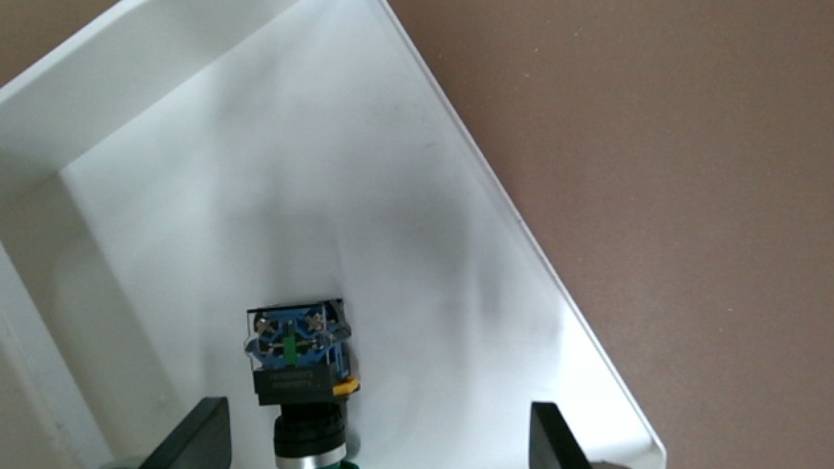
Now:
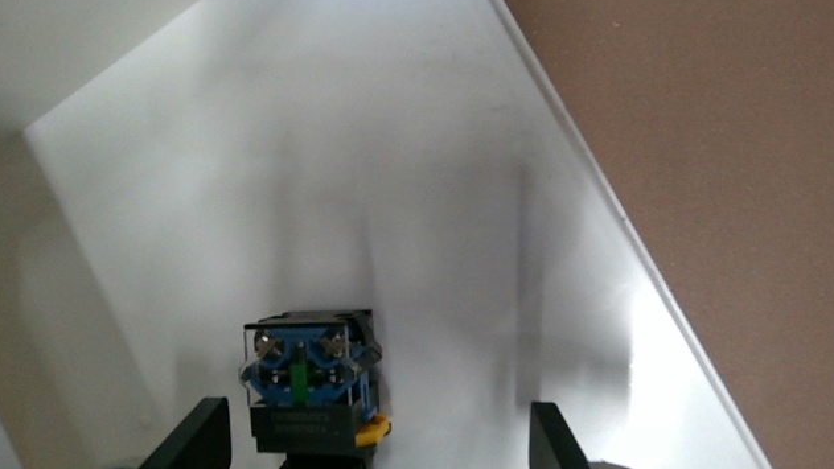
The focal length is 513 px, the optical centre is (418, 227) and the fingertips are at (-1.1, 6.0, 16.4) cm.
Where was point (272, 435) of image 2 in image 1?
[271, 391]
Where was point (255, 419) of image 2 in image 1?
[257, 380]
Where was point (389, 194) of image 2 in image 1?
[351, 211]
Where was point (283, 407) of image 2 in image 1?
[278, 369]
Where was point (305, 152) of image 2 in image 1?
[287, 181]
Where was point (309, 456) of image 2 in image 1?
[299, 405]
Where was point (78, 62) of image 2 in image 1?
[105, 119]
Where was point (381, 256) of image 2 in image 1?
[348, 257]
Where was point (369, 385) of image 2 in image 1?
[342, 354]
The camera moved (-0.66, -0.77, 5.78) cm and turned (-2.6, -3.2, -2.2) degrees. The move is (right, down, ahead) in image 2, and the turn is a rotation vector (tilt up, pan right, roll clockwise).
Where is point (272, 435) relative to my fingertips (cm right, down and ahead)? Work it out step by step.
Same point in image 1: (271, 391)
Lens distortion: small
With the camera's turn undone = (271, 391) rotated by (2.6, 3.2, 2.2) degrees = (298, 359)
Disparity in y = 359 - 435 = -76 px
Pixels from centre = 359 - 227 = 132 px
Depth = (focal length * move down - pixels from centre * move ahead) / disparity = (513 * (-0.77) - 132 * 5.78) / (-76) = (-395.01 - 762.96) / (-76) = -1157.97 / (-76) = 15.2 cm
Right of the camera = (x - centre x) * depth / focal length = (272 - 418) * 15.2 / 513 = -4.3 cm
Down from the camera = (y - centre y) * depth / focal length = (435 - 227) * 15.2 / 513 = 6.2 cm
Offset = (right, down, depth) - fingertips = (-4.3, 6.2, 15.2) - (-1.1, 6.0, 16.4) = (-3.2, 0.2, -1.2) cm
Between the fingers? maybe
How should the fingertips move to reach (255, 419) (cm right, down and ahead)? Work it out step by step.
Same point in image 1: (257, 380)
Lens distortion: small
With the camera's turn undone = (257, 380) rotated by (2.6, 3.2, 2.2) degrees = (285, 347)
Disparity in y = 347 - 419 = -72 px
Pixels from centre = 347 - 227 = 120 px
Depth = (focal length * move down - pixels from centre * move ahead) / disparity = (513 * (-0.77) - 120 * 5.78) / (-72) = (-395.01 - 693.6) / (-72) = -1088.61 / (-72) = 15.1 cm
Right of the camera = (x - centre x) * depth / focal length = (255 - 418) * 15.1 / 513 = -4.8 cm
Down from the camera = (y - centre y) * depth / focal length = (419 - 227) * 15.1 / 513 = 5.7 cm
Offset = (right, down, depth) - fingertips = (-4.8, 5.7, 15.1) - (-1.1, 6.0, 16.4) = (-3.7, -0.3, -1.3) cm
Between the fingers? maybe
